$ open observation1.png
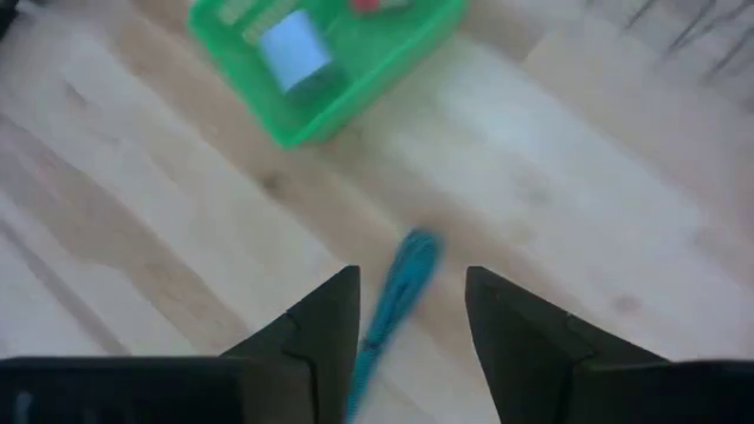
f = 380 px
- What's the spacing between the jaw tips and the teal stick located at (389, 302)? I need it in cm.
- 15.4 cm
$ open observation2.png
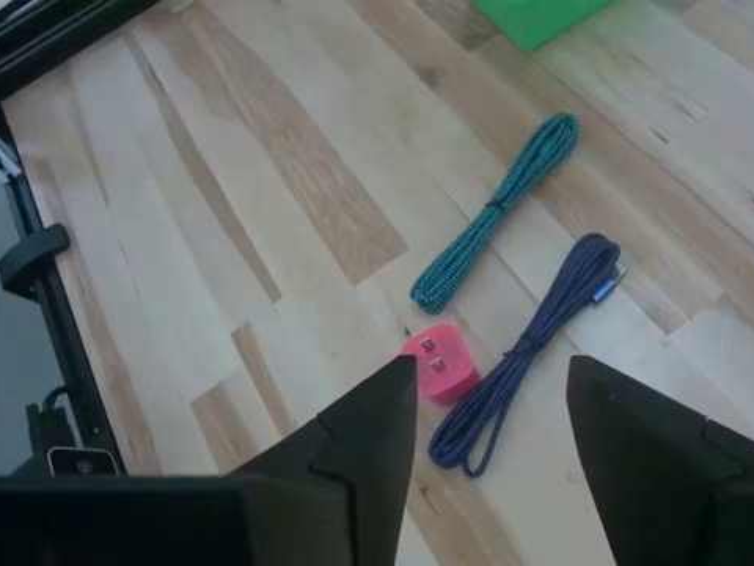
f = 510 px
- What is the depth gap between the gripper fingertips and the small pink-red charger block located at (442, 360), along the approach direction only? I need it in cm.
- 14.4 cm
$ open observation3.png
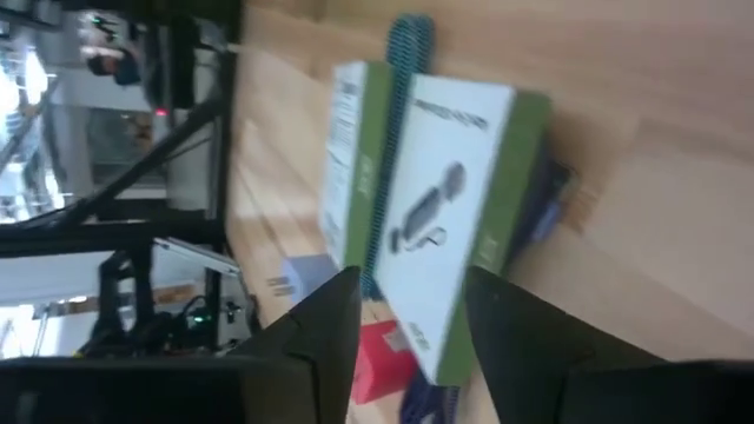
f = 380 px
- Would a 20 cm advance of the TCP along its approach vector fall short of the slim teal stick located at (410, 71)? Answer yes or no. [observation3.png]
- no
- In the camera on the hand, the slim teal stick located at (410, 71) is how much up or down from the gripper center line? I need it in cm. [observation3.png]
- 5.6 cm up
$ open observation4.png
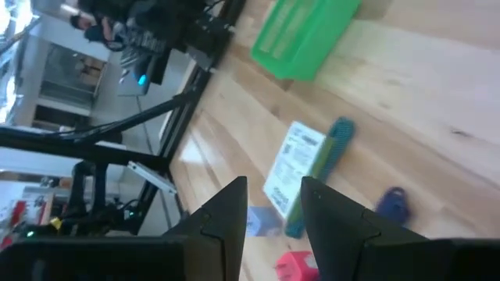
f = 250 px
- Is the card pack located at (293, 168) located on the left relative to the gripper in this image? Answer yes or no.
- no
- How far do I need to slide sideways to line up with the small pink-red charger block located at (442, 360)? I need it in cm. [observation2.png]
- 1.3 cm left
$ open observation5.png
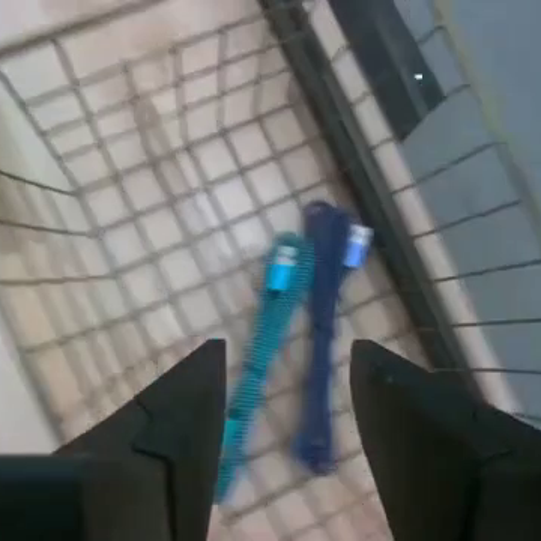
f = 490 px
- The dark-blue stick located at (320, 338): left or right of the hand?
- right
